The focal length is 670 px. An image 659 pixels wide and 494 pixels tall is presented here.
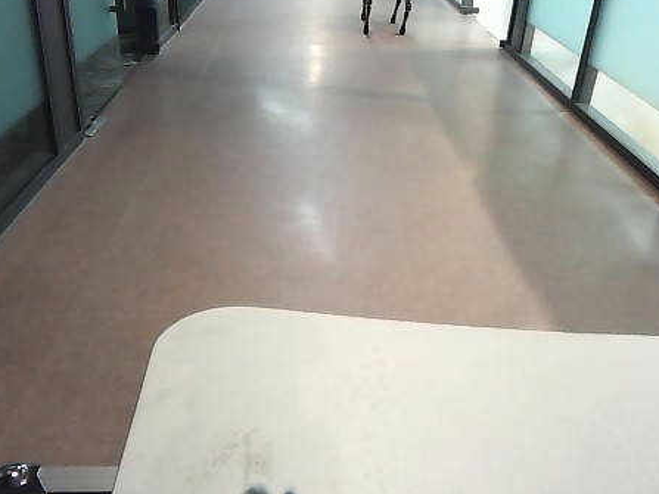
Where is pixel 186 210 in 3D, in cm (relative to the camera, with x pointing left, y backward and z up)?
(48.5, -227.6, 12.5)

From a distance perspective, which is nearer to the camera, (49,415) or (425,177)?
(49,415)

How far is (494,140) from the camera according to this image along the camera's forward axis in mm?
3052

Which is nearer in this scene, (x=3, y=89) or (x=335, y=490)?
(x=335, y=490)

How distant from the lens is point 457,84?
12.567 ft

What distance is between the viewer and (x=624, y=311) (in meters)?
1.849

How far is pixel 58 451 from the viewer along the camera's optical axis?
1.299 metres

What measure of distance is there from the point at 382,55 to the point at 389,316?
9.580 ft

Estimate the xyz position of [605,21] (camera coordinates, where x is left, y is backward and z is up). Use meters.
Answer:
(-1.280, -3.116, 1.048)

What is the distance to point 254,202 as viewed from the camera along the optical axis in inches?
92.82

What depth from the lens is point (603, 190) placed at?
2598mm

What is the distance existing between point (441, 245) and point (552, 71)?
217.4cm

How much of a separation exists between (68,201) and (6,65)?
492mm

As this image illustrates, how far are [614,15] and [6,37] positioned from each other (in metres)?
2.508

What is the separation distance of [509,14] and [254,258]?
323.7 cm

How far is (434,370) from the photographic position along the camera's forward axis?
0.377m

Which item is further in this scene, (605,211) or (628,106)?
(628,106)

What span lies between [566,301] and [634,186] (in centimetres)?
103.5

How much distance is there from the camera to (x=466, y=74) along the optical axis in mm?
4042

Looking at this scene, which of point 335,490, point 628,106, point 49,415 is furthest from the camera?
point 628,106

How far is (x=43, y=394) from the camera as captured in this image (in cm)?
144.4

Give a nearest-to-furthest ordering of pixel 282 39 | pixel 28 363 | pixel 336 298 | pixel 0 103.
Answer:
pixel 28 363 < pixel 336 298 < pixel 0 103 < pixel 282 39

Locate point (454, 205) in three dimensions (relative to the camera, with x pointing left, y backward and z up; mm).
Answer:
(-453, -2410, 149)
